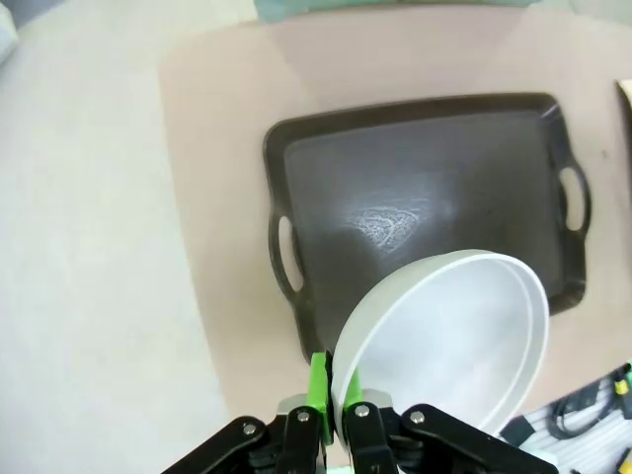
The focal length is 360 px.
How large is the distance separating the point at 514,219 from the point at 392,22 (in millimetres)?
302

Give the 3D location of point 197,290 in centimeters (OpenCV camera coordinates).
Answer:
(-12.9, 5.3, 39.5)

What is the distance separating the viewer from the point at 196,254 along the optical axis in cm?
39.2

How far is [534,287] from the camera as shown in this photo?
146mm

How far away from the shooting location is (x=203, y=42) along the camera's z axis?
0.37m

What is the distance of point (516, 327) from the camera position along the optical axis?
0.526ft

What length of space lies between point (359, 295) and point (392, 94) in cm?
24.3

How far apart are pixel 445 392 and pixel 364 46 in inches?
15.30

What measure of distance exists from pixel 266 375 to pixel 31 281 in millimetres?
361

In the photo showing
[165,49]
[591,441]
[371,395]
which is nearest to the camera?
[371,395]

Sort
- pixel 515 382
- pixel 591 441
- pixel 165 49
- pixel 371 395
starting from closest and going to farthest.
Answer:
pixel 371 395
pixel 515 382
pixel 165 49
pixel 591 441

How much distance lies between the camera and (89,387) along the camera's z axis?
1.387 ft

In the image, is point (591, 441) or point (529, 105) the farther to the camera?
point (591, 441)

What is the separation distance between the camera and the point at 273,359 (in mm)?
409

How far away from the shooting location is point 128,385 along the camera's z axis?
41.5 cm

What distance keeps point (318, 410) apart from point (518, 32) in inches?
22.18

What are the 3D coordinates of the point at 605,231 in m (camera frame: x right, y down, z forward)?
(0.451, -0.020, 0.412)

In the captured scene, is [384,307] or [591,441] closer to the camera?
[384,307]

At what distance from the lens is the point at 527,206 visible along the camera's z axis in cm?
42.0

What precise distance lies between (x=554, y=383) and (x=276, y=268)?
1.489ft

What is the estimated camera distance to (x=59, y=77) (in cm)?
36.7

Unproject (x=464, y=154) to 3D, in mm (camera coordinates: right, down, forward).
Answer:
(192, -111, 406)

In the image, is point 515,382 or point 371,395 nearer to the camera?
point 371,395
